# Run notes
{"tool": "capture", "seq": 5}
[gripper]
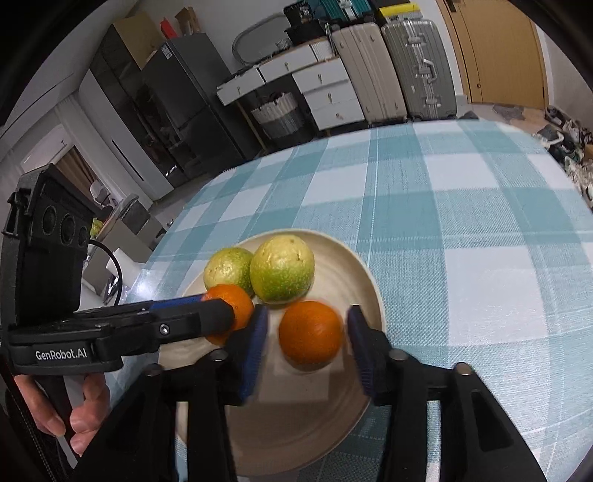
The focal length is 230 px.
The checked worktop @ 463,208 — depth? 17.7 centimetres
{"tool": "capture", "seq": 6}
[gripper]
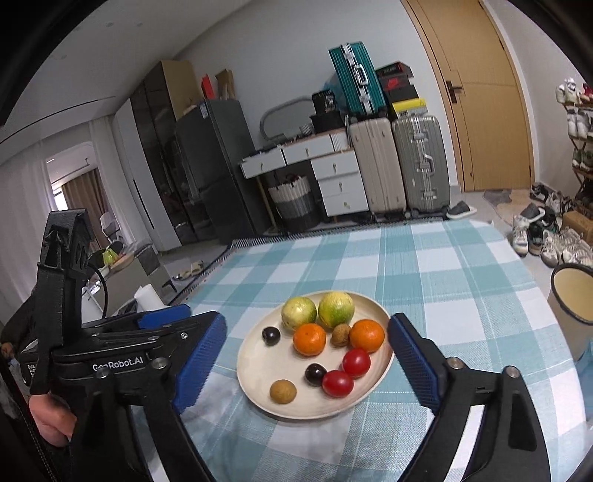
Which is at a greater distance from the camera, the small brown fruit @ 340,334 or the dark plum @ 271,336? the dark plum
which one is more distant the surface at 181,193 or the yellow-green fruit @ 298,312 the surface at 181,193
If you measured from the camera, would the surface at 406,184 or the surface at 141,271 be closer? the surface at 141,271
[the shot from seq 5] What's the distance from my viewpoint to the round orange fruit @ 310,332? 11.4 centimetres
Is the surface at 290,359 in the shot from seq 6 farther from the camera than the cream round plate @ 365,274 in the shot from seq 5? yes
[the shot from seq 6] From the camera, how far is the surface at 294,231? 210.3 centimetres
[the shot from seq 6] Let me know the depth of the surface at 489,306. 23.7 centimetres
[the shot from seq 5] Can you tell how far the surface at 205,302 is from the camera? 12.0 centimetres
